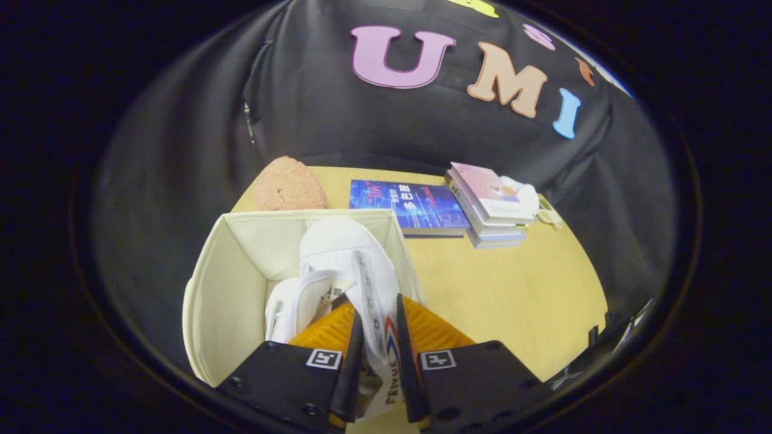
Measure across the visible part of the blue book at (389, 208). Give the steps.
Real size ≈ 26.6 cm
Edge pixels: (348, 205), (464, 214)
Size in the image = √((464 - 348)² + (214 - 205)²) = 116 px
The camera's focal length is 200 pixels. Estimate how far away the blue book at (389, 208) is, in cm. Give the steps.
Depth = focal length · real size / size in the image = 200 · 26.6 / 116 = 45.9 cm
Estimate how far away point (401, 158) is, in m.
0.704
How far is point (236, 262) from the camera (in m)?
0.188
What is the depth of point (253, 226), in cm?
19.2
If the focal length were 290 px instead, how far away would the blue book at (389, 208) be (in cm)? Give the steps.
Depth = focal length · real size / size in the image = 290 · 26.6 / 116 = 66.5 cm
